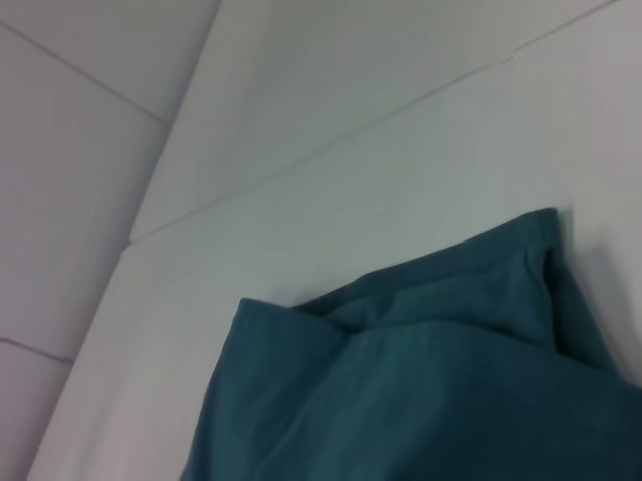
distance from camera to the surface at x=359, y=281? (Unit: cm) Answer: 38.2
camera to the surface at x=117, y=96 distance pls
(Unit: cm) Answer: 90.9
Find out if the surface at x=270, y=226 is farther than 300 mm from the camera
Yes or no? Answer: Yes.
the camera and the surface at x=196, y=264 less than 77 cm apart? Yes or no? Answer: Yes.
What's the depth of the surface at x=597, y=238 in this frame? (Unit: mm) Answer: 267
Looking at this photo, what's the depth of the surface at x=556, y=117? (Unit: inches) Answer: 12.6
